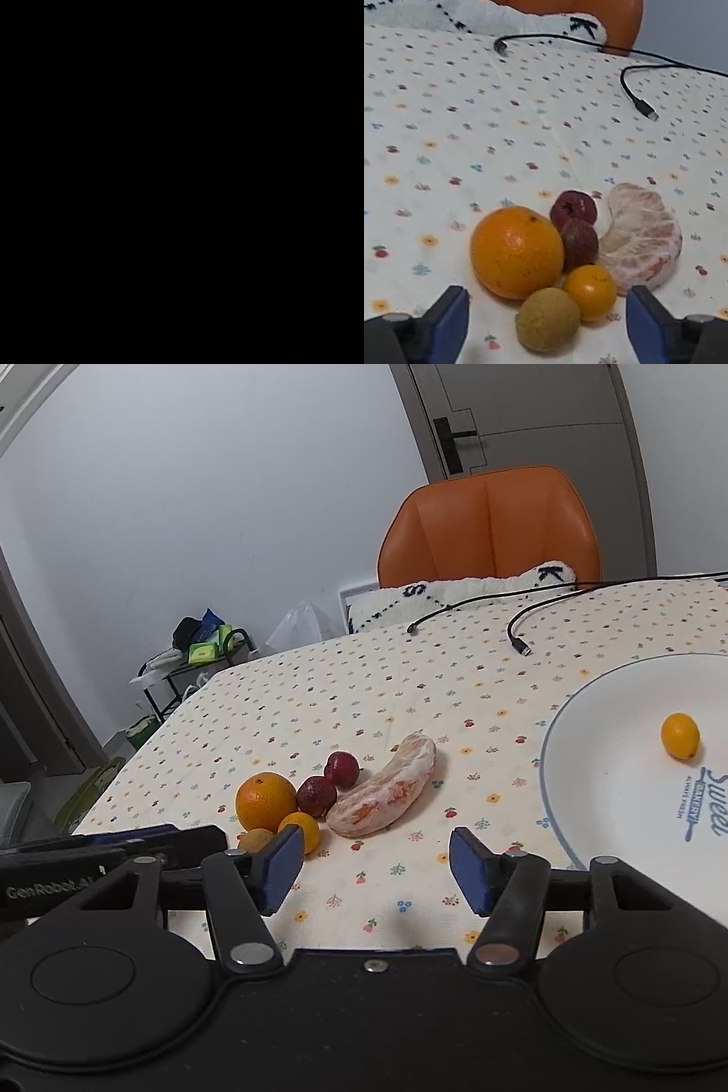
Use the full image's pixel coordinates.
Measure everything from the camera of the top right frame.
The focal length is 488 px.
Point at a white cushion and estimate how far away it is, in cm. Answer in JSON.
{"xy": [457, 13], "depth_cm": 75.0}
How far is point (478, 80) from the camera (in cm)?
39.9
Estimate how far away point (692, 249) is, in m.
0.289
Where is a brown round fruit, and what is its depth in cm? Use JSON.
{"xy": [547, 320], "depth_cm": 18.8}
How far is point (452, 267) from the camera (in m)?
0.223
